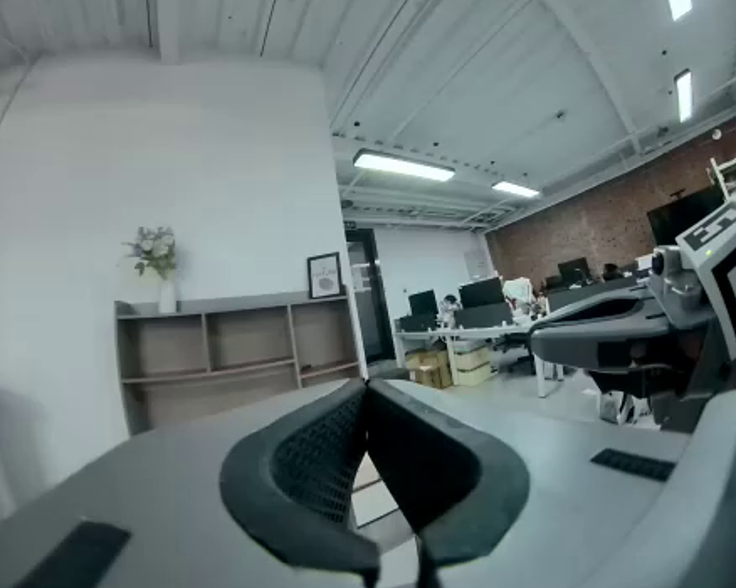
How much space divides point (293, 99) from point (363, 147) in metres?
1.36

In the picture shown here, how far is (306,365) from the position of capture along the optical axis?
1.11 metres

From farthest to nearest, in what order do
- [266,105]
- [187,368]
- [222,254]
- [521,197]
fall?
[521,197] > [266,105] > [222,254] > [187,368]

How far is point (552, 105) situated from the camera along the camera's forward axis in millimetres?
2008

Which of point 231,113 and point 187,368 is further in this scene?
point 231,113

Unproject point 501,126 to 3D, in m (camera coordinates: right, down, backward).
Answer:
(1.608, -1.940, -2.416)

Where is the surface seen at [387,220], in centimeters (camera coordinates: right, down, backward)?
(34.7, -129.4, -436.2)

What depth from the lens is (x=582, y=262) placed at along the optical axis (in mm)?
3810

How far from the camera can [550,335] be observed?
0.17 meters

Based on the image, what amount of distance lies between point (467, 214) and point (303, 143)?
4281mm

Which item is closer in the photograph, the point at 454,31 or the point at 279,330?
the point at 279,330

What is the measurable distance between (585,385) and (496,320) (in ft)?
4.00

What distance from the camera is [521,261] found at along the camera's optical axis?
504.9cm

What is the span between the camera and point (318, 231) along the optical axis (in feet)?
4.04

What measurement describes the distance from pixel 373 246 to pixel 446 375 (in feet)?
7.88

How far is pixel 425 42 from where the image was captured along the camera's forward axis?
1335 mm

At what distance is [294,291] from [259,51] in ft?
5.48

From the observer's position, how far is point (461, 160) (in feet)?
10.16

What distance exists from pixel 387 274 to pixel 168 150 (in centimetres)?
373.6

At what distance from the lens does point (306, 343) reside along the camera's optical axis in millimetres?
1124

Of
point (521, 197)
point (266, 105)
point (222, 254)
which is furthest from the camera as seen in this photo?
point (521, 197)

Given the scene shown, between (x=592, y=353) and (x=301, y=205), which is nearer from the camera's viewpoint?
(x=592, y=353)

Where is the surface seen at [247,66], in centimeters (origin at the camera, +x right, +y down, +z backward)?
(-77.4, -142.6, -113.9)
